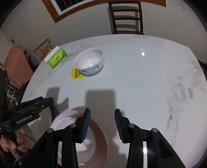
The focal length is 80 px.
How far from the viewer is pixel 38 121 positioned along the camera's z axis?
258 mm

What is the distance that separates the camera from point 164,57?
0.827ft

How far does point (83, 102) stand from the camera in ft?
0.841

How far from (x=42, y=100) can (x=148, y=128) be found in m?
0.268

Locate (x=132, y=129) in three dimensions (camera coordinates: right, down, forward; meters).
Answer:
(0.031, 0.041, 0.069)

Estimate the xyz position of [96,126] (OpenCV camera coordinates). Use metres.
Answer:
(-0.010, 0.067, 0.132)

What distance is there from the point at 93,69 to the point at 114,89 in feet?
0.301

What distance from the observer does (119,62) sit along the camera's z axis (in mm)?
298

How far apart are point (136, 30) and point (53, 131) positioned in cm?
117.7

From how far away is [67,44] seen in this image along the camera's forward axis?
0.552 meters

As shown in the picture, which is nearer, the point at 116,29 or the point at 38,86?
the point at 38,86

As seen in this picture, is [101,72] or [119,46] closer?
[101,72]

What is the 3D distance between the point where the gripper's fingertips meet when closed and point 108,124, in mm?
97

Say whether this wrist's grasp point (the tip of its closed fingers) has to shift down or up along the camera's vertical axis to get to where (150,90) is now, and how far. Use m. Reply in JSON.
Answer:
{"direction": "up", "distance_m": 0.033}

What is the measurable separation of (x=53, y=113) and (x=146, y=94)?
309 millimetres

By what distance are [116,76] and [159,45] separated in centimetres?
32.5

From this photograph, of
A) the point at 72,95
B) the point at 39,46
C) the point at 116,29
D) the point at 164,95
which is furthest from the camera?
the point at 39,46

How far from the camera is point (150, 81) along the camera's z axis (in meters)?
0.227

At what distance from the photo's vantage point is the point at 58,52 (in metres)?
0.400

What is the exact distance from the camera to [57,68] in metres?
0.408

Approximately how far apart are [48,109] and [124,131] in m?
0.289

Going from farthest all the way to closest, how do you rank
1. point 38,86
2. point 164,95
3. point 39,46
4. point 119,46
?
point 39,46
point 38,86
point 119,46
point 164,95

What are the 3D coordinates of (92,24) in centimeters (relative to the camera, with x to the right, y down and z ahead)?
(-13.8, -87.5, 79.9)

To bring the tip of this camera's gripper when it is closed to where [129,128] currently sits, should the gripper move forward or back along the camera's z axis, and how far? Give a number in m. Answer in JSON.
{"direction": "back", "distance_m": 0.057}

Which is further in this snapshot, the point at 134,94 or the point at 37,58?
the point at 37,58

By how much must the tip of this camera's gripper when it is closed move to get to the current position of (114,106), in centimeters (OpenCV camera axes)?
(3.5, 1.3, 9.4)

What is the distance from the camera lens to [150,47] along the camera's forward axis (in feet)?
0.972
